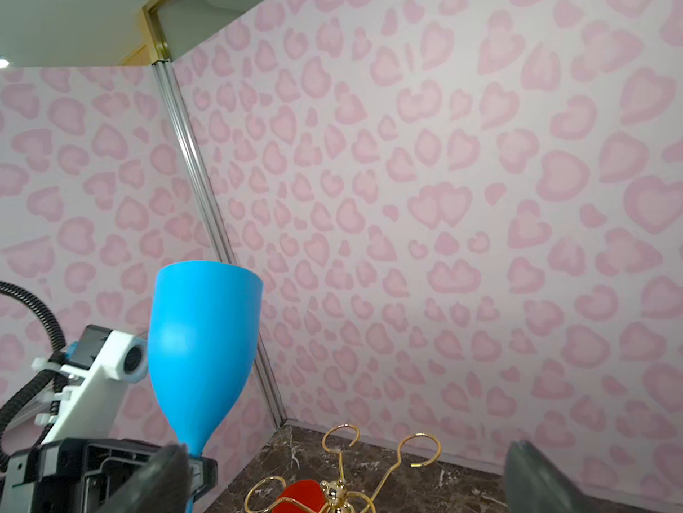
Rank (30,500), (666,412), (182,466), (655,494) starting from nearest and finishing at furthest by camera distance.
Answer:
1. (182,466)
2. (30,500)
3. (666,412)
4. (655,494)

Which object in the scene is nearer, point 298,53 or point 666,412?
point 666,412

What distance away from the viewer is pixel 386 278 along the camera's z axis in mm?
795

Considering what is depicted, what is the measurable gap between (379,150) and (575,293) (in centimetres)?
40.2

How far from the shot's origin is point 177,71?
93.7 centimetres

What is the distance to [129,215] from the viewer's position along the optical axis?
86.0 cm

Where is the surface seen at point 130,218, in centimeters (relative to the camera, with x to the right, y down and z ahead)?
(-48.0, -8.1, 86.2)

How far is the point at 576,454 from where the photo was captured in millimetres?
682

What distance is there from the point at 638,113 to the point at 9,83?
1048 millimetres

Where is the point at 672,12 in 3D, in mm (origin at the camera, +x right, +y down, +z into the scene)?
(398, -275, 446)

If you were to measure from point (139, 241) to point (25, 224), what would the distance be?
0.682ft

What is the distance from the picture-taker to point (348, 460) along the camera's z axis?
88.5cm

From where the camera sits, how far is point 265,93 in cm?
81.8

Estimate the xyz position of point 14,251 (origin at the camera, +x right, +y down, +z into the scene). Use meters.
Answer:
(-0.600, -0.010, 0.698)

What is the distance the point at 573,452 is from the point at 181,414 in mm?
714

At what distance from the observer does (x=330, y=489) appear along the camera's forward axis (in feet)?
1.27

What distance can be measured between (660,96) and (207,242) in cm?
94.8

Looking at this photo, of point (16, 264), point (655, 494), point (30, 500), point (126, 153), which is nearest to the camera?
point (30, 500)

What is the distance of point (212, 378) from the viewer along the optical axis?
0.26 meters

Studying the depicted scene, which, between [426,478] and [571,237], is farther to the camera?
[426,478]

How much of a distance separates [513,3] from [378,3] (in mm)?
219

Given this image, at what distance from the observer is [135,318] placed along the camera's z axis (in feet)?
2.80
